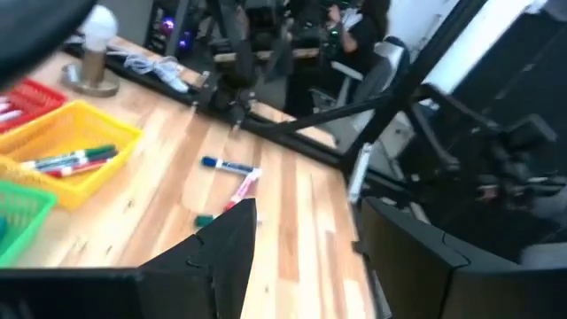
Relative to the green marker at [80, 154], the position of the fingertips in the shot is lower.
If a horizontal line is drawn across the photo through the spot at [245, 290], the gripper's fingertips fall above it.
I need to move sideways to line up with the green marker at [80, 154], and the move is 31.1 cm to the left.
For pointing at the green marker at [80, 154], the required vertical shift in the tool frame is down.
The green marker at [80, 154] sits 41.5 cm from the camera.
